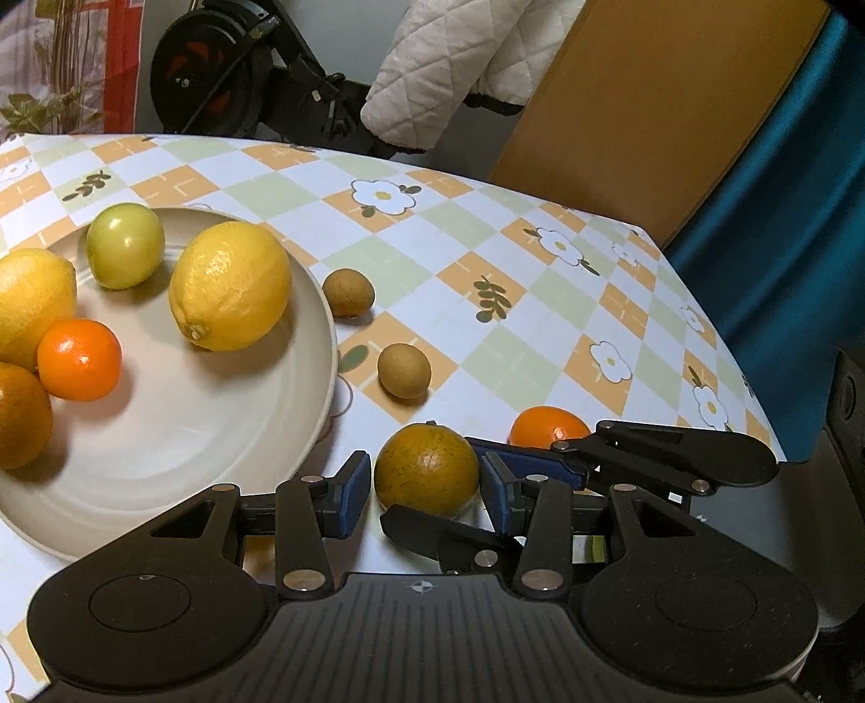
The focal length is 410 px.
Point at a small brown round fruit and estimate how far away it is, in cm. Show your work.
Position in the image: (404, 367)
Endpoints: (404, 344), (404, 399)
Span in pixels = 399 − 344 = 55 px
Physical span ≈ 2.7 cm
Depth = focal length × physical span / span in pixels = 410 × 2.7 / 55 = 20.1 cm
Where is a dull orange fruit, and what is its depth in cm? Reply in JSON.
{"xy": [79, 359], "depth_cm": 11.8}
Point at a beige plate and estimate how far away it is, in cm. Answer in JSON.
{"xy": [187, 420], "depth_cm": 15.3}
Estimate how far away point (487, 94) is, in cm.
61.5
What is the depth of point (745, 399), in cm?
35.5
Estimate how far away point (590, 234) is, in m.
0.42
